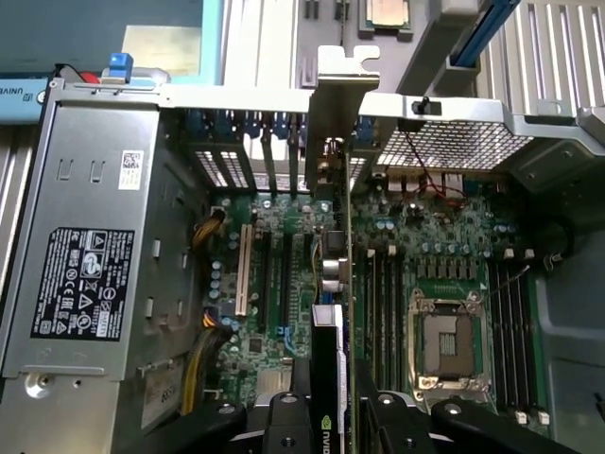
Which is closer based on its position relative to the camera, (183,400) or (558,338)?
(183,400)

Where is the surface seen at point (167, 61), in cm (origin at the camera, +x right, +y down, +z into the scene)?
(-14.3, -18.1, 39.4)

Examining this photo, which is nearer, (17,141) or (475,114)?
(475,114)

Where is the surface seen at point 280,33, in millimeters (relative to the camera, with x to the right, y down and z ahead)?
(-26, -241, 451)

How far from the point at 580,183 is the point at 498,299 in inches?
5.00

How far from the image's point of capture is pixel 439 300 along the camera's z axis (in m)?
0.358

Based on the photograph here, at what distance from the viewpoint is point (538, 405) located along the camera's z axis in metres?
0.338

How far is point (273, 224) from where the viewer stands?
0.375m

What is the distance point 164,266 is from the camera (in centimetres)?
26.1

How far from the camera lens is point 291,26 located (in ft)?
1.488

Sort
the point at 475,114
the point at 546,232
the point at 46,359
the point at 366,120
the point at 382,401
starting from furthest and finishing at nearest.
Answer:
the point at 546,232
the point at 366,120
the point at 475,114
the point at 46,359
the point at 382,401

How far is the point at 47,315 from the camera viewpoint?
0.210 metres

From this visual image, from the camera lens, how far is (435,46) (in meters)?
0.334

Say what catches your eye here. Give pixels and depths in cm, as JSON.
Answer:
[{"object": "gpu", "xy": [325, 364], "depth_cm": 11.3}, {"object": "socket", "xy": [449, 341], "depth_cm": 35.2}, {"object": "motherboard", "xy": [445, 245], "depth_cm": 37.4}, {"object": "power supply", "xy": [85, 265], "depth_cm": 21.7}]

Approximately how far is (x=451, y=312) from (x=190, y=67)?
366mm

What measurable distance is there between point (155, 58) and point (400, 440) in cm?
42.9

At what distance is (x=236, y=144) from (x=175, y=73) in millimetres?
175

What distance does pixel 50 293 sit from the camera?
0.212m
